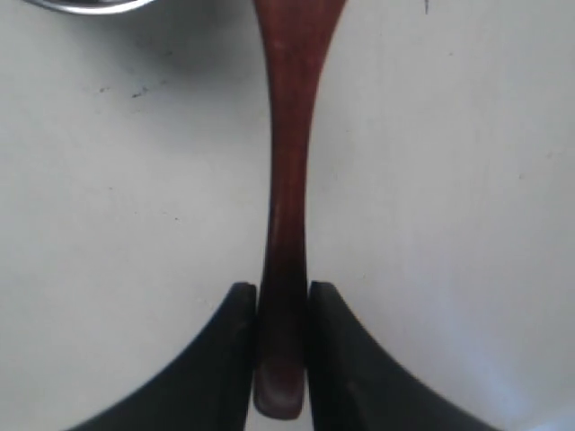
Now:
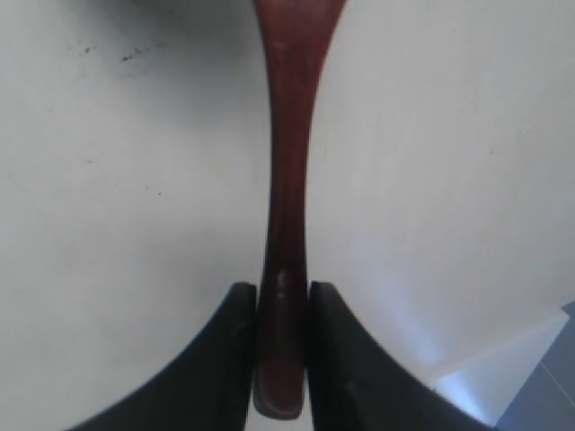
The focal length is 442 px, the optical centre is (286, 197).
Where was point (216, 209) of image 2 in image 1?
[230, 238]
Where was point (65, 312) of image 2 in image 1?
[94, 338]
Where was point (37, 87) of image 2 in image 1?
[60, 123]
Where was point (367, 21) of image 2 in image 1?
[360, 51]
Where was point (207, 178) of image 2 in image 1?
[218, 206]
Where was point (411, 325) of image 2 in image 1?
[461, 374]
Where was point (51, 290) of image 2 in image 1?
[80, 315]
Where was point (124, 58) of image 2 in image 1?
[134, 95]
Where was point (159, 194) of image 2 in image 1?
[174, 222]
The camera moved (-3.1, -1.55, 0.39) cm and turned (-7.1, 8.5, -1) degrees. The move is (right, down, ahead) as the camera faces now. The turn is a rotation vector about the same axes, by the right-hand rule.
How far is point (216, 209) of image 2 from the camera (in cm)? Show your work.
Same point in image 1: (230, 238)
Lens distortion: small
With the camera's turn undone = (230, 238) rotated by (7.1, -8.5, 1) degrees = (162, 182)
Parallax in x = 162 - 216 = -54 px
Pixels from centre = 162 - 286 = -124 px
Depth = (focal length * move right - pixels from centre * move ahead) / parallax = (442 * (-3.1) - (-124) * 0.39) / (-54) = (-1370.2 - (-48.36)) / (-54) = -1321.84 / (-54) = 24.5 cm
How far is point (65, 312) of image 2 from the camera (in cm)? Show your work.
Same point in image 1: (94, 338)
Lens distortion: small
With the camera's turn undone = (94, 338) rotated by (7.1, -8.5, 1) degrees = (16, 284)
Parallax in x = 16 - 65 = -49 px
Pixels from centre = 16 - 286 = -270 px
Depth = (focal length * move right - pixels from centre * move ahead) / parallax = (442 * (-3.1) - (-270) * 0.39) / (-49) = (-1370.2 - (-105.3)) / (-49) = -1264.9 / (-49) = 25.8 cm
